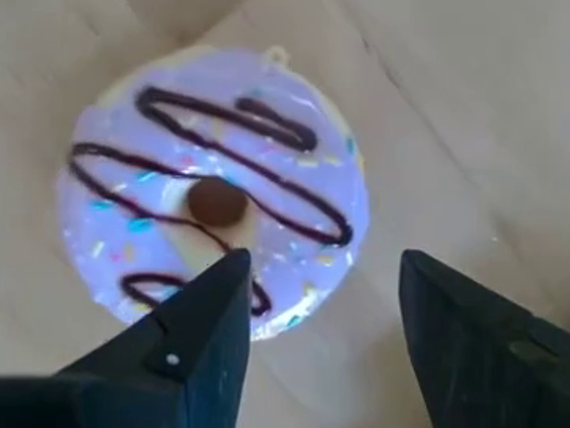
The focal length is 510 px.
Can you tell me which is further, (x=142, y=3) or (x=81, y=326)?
(x=81, y=326)

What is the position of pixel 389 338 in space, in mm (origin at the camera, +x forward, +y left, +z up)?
(182, -37, -44)

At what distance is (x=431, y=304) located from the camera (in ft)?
0.29

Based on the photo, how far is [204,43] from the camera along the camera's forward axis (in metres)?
0.14

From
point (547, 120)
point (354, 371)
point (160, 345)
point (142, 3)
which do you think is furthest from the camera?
point (354, 371)

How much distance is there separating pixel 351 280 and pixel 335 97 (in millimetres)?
61

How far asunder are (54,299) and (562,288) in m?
0.17

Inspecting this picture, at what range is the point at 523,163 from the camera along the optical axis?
6.59 inches

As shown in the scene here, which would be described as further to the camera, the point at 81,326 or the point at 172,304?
the point at 81,326

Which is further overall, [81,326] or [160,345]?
[81,326]

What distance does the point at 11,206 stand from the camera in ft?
0.50

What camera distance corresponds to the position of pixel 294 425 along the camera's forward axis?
0.628ft

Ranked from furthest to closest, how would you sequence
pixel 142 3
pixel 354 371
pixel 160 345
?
pixel 354 371 → pixel 142 3 → pixel 160 345

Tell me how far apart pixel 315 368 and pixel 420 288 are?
10.1 centimetres

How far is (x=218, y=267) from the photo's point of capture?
97mm

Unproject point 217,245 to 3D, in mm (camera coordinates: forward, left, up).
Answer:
(133, 18, -8)

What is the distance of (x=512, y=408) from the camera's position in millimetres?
64

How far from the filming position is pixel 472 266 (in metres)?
0.18

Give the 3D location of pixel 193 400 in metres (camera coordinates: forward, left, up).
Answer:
(0.065, 0.012, -0.023)

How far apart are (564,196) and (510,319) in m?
0.12

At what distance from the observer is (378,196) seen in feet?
0.54

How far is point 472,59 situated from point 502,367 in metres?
0.11

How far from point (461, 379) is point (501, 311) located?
12 mm
